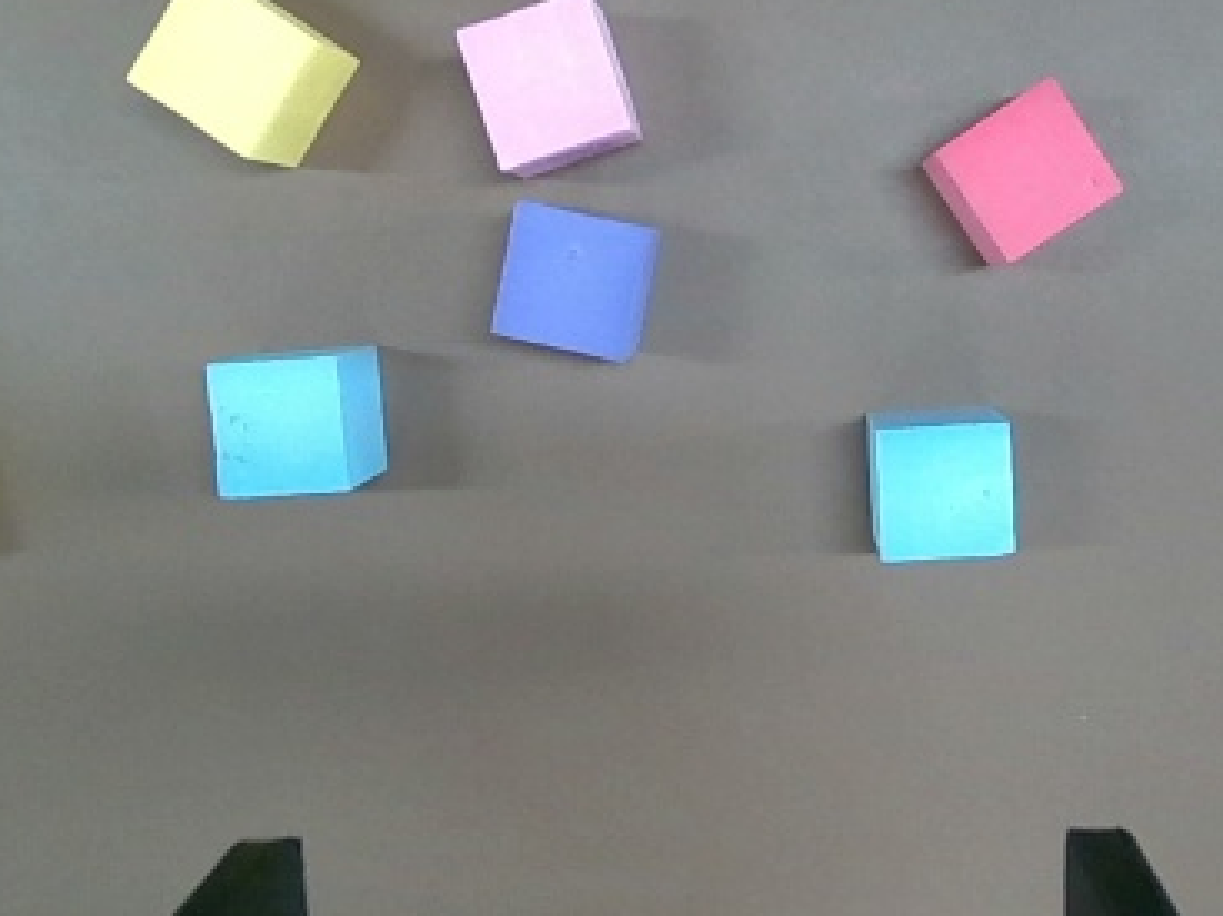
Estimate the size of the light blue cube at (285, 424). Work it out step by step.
True size ≈ 7.2 cm
Opposite edges: (214, 430), (380, 417)
Size in pixels = sqrt((380 - 214)^2 + (430 - 417)^2) = 167 px
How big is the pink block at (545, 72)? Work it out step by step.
True size ≈ 6.9 cm
Opposite edges: (524, 7), (574, 163)
Size in pixels = sqrt((574 - 524)^2 + (163 - 7)^2) = 164 px
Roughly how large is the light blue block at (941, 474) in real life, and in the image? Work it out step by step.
True size ≈ 6.5 cm
Opposite edges: (938, 410), (945, 557)
Size in pixels = sqrt((945 - 938)^2 + (557 - 410)^2) = 147 px
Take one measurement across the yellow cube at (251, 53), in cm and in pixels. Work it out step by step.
True size ≈ 6.3 cm
Opposite edges: (204, 133), (279, 7)
Size in pixels = sqrt((279 - 204)^2 + (133 - 7)^2) = 147 px
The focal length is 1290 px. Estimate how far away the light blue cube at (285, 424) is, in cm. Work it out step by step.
Distance from the camera = focal length * true size / size in pixels = 1290 * 7.2 / 167 = 55.6 cm
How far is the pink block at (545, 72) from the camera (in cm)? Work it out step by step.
Distance from the camera = focal length * true size / size in pixels = 1290 * 6.9 / 164 = 54.3 cm
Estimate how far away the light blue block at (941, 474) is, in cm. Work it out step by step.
Distance from the camera = focal length * true size / size in pixels = 1290 * 6.5 / 147 = 57.0 cm
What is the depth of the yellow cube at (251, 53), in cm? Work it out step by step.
Distance from the camera = focal length * true size / size in pixels = 1290 * 6.3 / 147 = 55.3 cm
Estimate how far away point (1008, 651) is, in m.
0.632
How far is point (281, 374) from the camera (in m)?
0.566
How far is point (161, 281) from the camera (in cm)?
62.2
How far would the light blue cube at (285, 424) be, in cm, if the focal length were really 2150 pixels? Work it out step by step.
Distance from the camera = focal length * true size / size in pixels = 2150 * 7.2 / 167 = 92.7 cm
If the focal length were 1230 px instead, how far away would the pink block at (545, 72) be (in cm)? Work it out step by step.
Distance from the camera = focal length * true size / size in pixels = 1230 * 6.9 / 164 = 51.8 cm
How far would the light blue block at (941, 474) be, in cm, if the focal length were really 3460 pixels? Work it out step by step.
Distance from the camera = focal length * true size / size in pixels = 3460 * 6.5 / 147 = 153.0 cm
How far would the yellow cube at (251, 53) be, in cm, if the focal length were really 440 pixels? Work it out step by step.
Distance from the camera = focal length * true size / size in pixels = 440 * 6.3 / 147 = 18.9 cm
